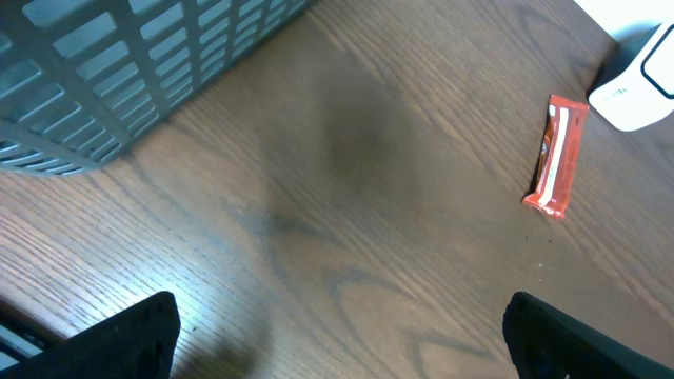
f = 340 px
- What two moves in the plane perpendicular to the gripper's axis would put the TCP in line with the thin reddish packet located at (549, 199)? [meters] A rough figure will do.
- Shift 0.27 m to the right and 0.13 m down.
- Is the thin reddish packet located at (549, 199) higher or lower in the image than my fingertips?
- The thin reddish packet located at (549, 199) is higher in the image.
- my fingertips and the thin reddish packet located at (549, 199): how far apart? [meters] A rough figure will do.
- I estimate 0.44 m.
